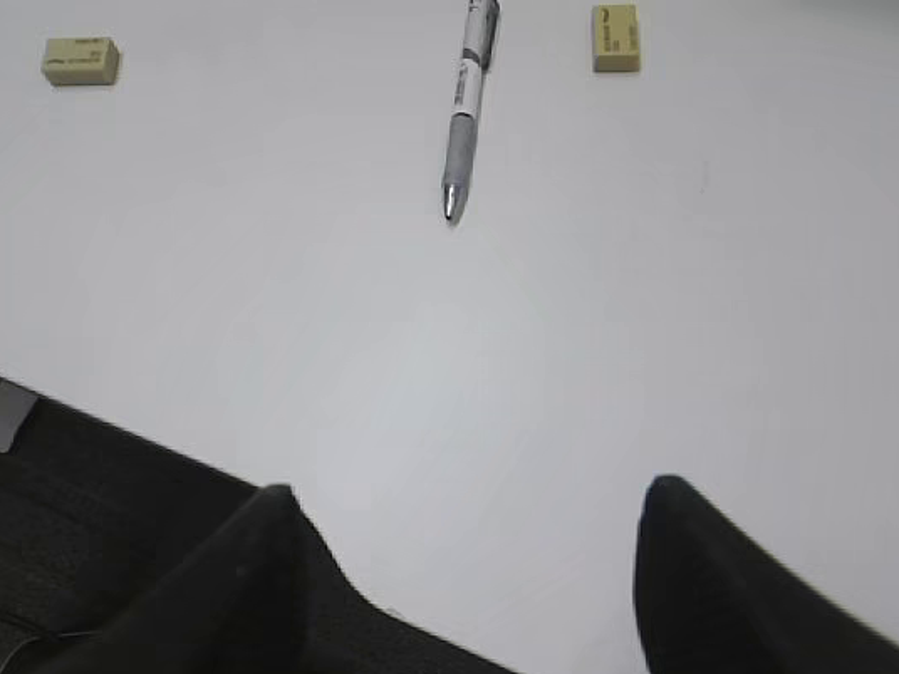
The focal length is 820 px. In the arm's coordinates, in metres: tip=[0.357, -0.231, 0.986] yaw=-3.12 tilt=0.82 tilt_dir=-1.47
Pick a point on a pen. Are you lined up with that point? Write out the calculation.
Pen: pixel (480, 24)
Where the gripper would land if it went straight down: (511, 642)
Offset right in the picture ≈ -0.007 m
Offset up in the picture ≈ 0.290 m
Picture right, in the arm's axes = (cos(yaw), sin(yaw)) = (cos(-3.12), sin(-3.12)) = (-1.000, -0.022)
Picture up, in the arm's axes = (-sin(yaw), cos(yaw)) = (0.022, -1.000)
Move = offset right × picture right + offset up × picture up = -0.007 × (-1.000, -0.022) + 0.290 × (0.022, -1.000) = (0.013, -0.290) m
New position = tip + move = (0.357, -0.231) + (0.013, -0.290) = (0.370, -0.521) m
Distance to move = √(0.013² + (-0.290)²) = 0.290 m
Lined up (within 0.02 m)? 0.290 ≥ 0.02, so no
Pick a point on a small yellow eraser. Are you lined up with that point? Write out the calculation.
Small yellow eraser: pixel (618, 49)
Where the gripper would land if it went straight down: (511, 642)
Offset right in the picture ≈ 0.059 m
Offset up in the picture ≈ 0.270 m
Picture right, in the arm's axes = (cos(yaw), sin(yaw)) = (cos(-3.12), sin(-3.12)) = (-1.000, -0.022)
Picture up, in the arm's axes = (-sin(yaw), cos(yaw)) = (0.022, -1.000)
Move = offset right × picture right + offset up × picture up = 0.059 × (-1.000, -0.022) + 0.270 × (0.022, -1.000) = (-0.053, -0.271) m
New position = tip + move = (0.357, -0.231) + (-0.053, -0.271) = (0.304, -0.502) m
Distance to move = √((-0.053)² + (-0.271)²) = 0.276 m
Lined up (within 0.02 m)? 0.276 ≥ 0.02, so no
